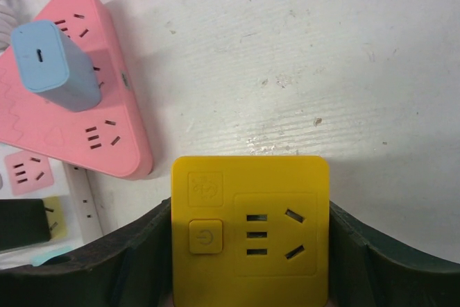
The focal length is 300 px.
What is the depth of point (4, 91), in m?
0.209
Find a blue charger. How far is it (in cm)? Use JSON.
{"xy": [55, 65], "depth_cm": 17.1}
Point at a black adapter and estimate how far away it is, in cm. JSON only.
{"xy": [5, 222], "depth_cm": 19.7}
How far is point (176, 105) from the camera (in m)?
0.232
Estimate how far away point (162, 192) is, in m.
0.240
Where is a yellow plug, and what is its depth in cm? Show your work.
Pixel: (250, 201)
Edges: (172, 234), (327, 234)
Span in the image = 327 - 172 = 155 px
Physical span ≈ 5.7 cm
Distance = focal length · physical span / span in the image = 300 · 5.7 / 155 = 11.0 cm
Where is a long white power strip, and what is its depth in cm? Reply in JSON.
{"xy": [10, 173], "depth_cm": 23.5}
